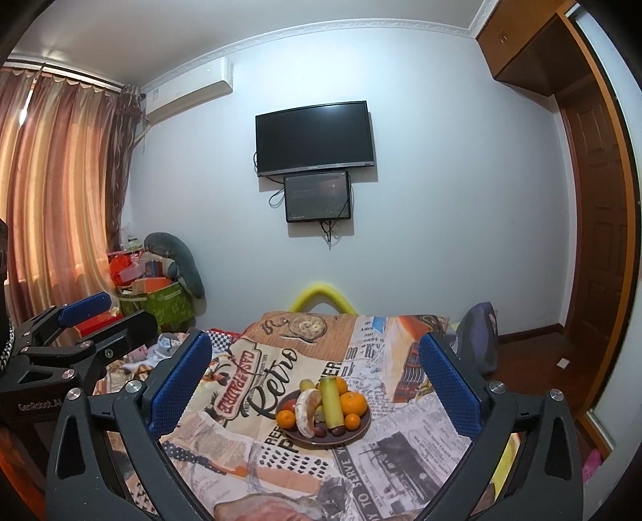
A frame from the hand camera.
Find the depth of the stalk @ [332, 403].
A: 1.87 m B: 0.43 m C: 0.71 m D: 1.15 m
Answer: B
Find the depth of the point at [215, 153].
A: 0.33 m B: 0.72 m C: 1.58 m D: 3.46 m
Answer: C
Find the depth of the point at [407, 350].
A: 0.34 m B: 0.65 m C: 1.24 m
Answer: B
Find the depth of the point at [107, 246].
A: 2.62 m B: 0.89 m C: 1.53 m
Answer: C
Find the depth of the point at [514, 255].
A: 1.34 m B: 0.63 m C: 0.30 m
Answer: A
